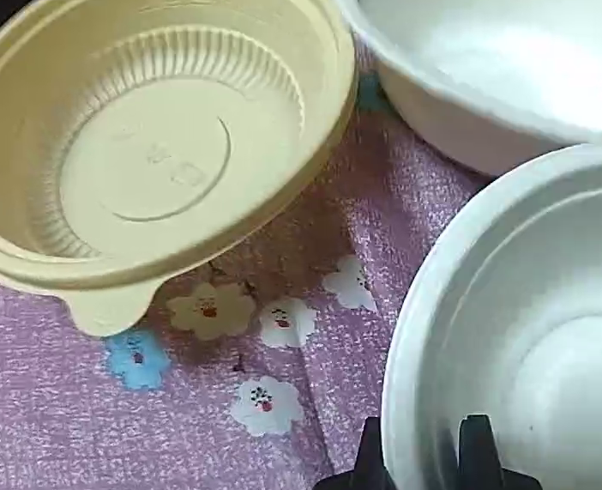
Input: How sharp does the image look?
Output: Somewhat soft and slightly blurry
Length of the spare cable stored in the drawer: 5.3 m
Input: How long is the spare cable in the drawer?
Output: 5.3 m
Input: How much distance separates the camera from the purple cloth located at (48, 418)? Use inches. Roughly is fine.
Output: 6 inches
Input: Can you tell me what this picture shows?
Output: A yellowish container and two white bowls sit on a purple cloth with a flower pattern, with dark gripper fingers at the bottom edge.
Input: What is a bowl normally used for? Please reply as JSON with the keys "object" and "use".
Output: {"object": "bowl", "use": "holding food"}
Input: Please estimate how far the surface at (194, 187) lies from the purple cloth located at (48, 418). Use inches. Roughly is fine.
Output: 4 inches
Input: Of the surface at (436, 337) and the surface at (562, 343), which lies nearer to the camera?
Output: the surface at (436, 337)
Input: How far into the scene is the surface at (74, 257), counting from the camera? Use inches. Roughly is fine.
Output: 7 inches
